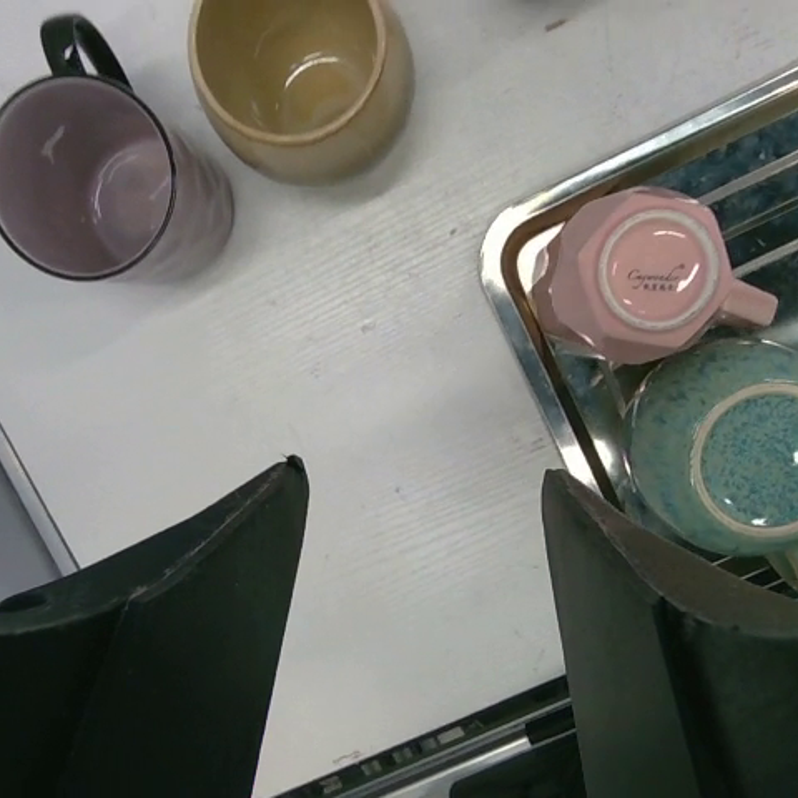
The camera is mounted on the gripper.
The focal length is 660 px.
Is the purple mug seen at (97, 192) still farther away than 9.7 centimetres along the line the tool tip is pointing? Return JSON.
=> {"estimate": true}
From this vantage point, how far off is the brown mug seen at (303, 83) in cm? Return JSON.
=> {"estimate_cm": 34.8}
The brown mug seen at (303, 83), left or right of the fingertips, and how much in cm? Return JSON. Positive means right.
=> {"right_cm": -7.4}
Side offset from my fingertips to the purple mug seen at (97, 192) in cm? Return JSON. Positive means right.
=> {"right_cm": -19.4}
